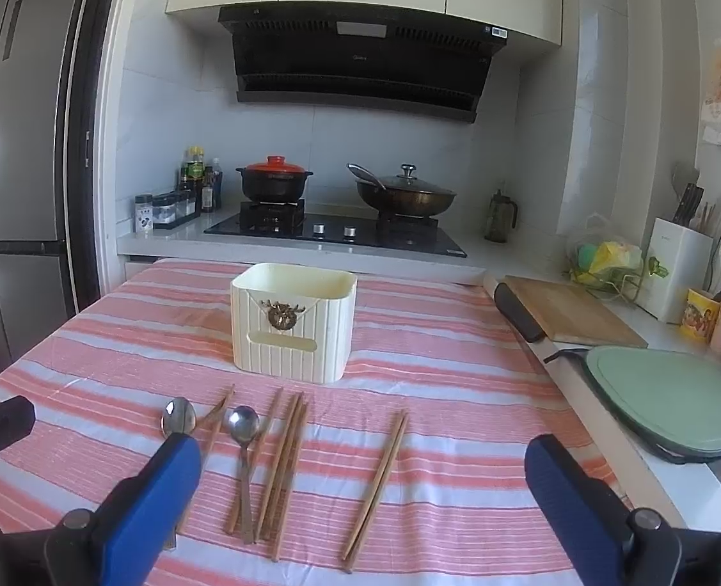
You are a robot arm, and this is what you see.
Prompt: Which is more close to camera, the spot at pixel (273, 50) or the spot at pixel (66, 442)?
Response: the spot at pixel (66, 442)

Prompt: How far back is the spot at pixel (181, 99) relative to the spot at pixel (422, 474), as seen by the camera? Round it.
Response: about 83 cm

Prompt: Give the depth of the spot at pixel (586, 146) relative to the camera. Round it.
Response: about 95 cm

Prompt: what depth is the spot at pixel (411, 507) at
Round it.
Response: about 34 cm

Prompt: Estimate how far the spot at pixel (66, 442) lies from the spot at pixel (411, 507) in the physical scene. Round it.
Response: about 39 cm

